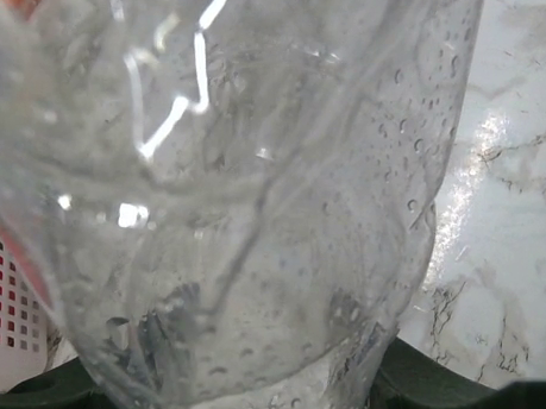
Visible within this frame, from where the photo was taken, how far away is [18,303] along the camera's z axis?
12.34 inches

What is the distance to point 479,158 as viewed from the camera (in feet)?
0.91

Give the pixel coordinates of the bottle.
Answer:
(233, 222)

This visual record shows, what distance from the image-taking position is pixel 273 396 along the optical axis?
0.07 metres

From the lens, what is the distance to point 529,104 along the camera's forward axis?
0.28m

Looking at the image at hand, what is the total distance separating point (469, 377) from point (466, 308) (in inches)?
1.45

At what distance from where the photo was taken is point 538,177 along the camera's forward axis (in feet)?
0.86

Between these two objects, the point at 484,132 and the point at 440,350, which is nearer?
the point at 440,350

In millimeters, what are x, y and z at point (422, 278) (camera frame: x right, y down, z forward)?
(87, 43, 265)

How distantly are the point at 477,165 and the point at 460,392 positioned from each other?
0.771ft

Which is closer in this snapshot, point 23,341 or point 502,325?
point 502,325

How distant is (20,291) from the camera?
320mm

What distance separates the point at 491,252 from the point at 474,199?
34 millimetres

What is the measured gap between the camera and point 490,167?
10.81 inches

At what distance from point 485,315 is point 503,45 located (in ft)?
0.57

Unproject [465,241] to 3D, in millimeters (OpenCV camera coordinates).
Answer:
(111, 22, 264)

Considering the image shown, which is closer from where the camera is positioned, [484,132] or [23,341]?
[484,132]

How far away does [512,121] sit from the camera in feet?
0.92
